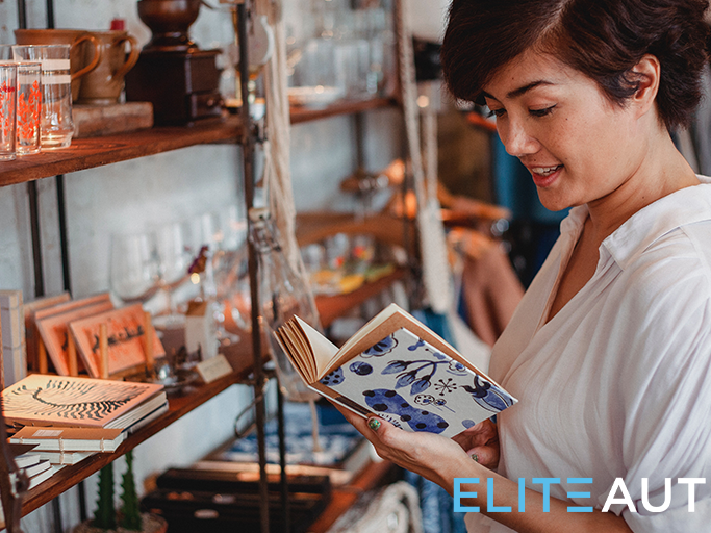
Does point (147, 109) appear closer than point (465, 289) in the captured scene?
Yes

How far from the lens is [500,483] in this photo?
127 centimetres

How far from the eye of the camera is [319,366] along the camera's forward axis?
4.02 ft

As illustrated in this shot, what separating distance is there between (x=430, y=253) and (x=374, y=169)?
3.35 ft

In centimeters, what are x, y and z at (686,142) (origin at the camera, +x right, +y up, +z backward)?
(135, 51, -363)

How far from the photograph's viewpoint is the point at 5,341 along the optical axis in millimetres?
1440

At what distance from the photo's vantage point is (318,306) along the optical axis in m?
2.31

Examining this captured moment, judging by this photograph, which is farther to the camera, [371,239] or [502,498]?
[371,239]

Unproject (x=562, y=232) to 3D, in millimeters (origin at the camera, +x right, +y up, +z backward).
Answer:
(356, 58, -1529)

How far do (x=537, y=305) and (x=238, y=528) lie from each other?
0.92 meters

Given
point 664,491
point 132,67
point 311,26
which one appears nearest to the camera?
point 664,491

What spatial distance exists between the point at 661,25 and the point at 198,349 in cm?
106

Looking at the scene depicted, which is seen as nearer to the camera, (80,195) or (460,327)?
(80,195)

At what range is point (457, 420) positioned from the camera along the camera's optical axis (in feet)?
4.26

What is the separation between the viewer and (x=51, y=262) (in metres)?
1.84

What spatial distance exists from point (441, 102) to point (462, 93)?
214 cm

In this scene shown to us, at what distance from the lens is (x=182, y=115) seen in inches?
67.4

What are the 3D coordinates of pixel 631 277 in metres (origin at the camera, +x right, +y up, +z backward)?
(0.36, -0.01, -1.16)

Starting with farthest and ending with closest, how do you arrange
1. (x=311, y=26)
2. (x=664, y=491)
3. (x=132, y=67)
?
(x=311, y=26) > (x=132, y=67) > (x=664, y=491)

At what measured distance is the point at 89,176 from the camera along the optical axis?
1950mm

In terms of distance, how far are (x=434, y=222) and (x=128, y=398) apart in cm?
151

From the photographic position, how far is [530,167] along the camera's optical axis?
1.28 m

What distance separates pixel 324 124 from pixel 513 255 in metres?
0.99
